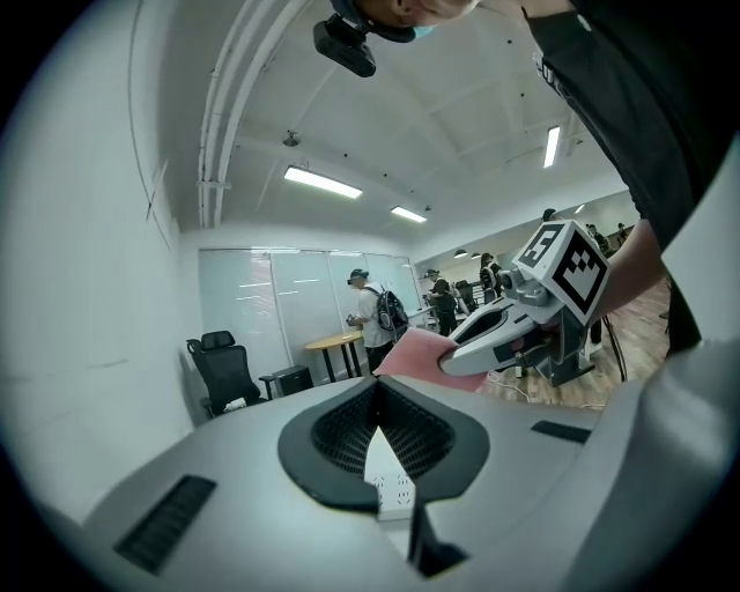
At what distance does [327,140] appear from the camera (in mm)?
2257

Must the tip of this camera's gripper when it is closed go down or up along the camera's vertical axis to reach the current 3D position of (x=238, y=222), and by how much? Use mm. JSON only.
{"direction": "up", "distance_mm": 1211}

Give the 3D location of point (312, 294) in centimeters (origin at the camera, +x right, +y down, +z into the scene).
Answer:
(-109.9, 0.8, 309.4)

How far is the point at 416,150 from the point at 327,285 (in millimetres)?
3218

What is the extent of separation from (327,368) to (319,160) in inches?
131.03

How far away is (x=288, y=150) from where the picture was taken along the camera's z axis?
2013 millimetres

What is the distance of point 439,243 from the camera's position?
5186 mm

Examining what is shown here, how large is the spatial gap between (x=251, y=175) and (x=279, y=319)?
2.425 m

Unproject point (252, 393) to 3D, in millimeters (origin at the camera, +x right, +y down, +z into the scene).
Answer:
(-1233, 1028, 1438)

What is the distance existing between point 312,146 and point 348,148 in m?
0.628

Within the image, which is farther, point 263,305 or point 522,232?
point 522,232

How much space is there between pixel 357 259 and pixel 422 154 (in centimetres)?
270.2

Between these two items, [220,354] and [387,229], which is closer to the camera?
[220,354]

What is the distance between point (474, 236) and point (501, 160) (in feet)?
7.083

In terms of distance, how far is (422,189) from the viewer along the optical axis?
405.6 cm

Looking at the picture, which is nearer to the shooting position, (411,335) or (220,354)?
(411,335)

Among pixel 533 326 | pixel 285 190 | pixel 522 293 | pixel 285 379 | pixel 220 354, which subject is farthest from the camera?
pixel 285 190

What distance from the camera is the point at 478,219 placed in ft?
14.190

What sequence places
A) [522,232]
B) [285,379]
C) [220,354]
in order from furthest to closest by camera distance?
[522,232] > [285,379] > [220,354]

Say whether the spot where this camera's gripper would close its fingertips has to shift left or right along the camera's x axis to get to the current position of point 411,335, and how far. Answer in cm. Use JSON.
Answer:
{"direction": "right", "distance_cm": 3.4}

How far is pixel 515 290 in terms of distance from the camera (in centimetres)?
15.2

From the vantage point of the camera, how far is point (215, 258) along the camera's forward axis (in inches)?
78.91

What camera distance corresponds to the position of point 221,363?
1.347 meters

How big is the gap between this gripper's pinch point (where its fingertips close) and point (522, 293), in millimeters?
148

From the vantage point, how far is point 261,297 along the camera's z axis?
244.7 cm

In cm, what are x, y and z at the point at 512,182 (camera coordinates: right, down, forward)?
(370.2, -296.4, 339.7)

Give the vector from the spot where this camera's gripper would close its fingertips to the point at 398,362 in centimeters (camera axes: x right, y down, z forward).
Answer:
(2.0, 2.3, 7.6)
